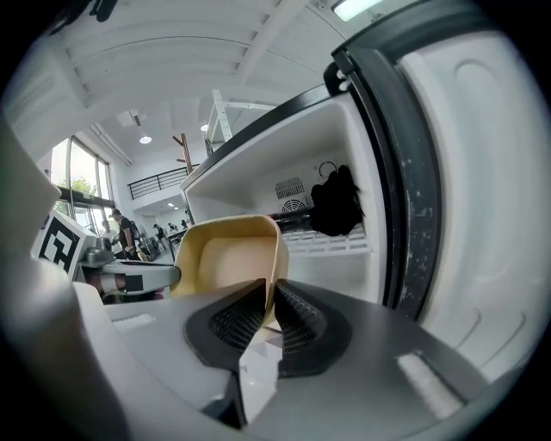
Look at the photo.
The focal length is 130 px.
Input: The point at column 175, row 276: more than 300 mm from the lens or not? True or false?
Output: False.
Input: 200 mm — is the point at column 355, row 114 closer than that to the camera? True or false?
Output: True.
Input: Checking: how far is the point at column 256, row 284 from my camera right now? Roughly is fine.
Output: About 95 mm.
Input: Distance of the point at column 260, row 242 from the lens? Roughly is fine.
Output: About 152 mm.
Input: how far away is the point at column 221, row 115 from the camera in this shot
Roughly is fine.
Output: About 693 mm.
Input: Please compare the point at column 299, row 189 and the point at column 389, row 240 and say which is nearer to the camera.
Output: The point at column 389, row 240.
